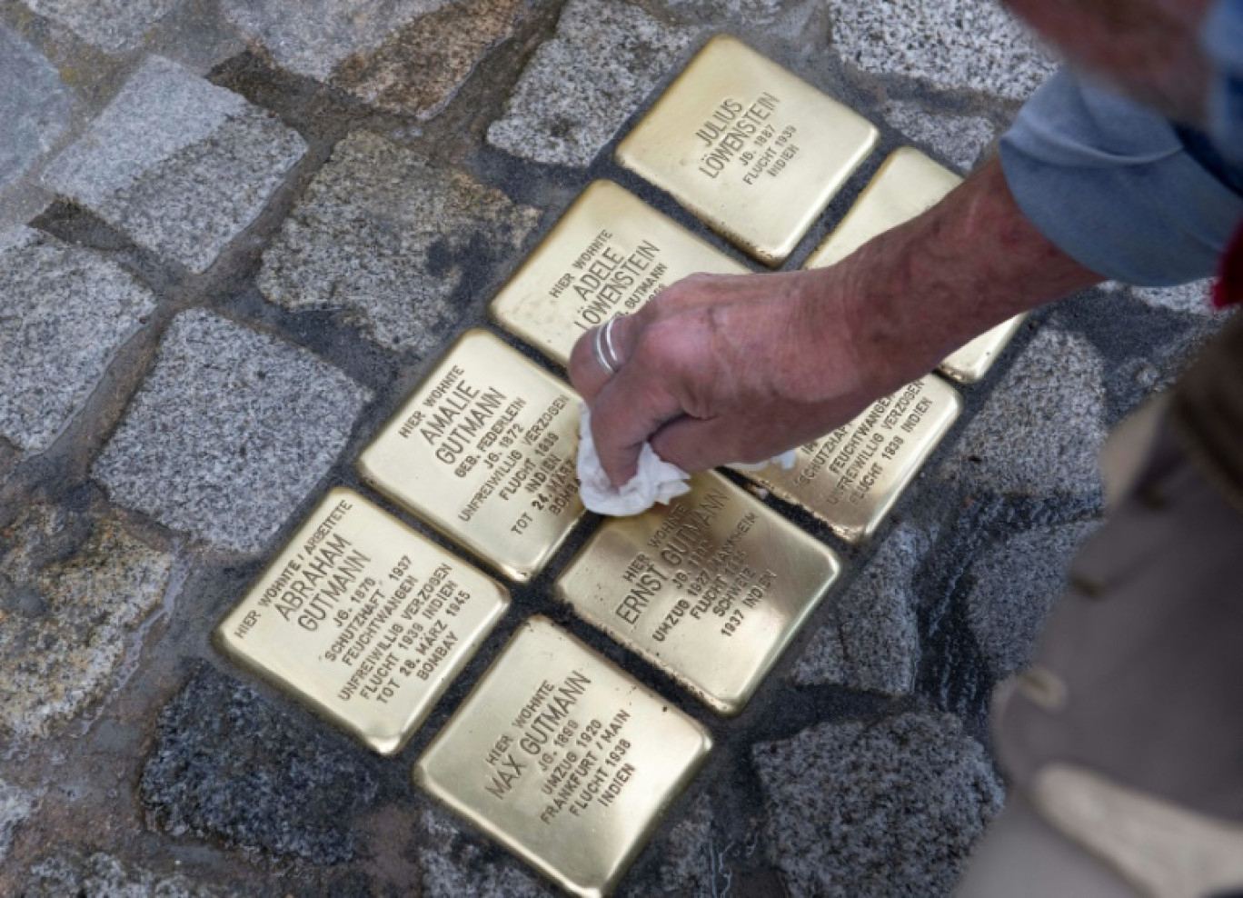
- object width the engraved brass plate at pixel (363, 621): 96 mm
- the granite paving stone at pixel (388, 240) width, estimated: 101 mm
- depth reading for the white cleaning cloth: 725 mm
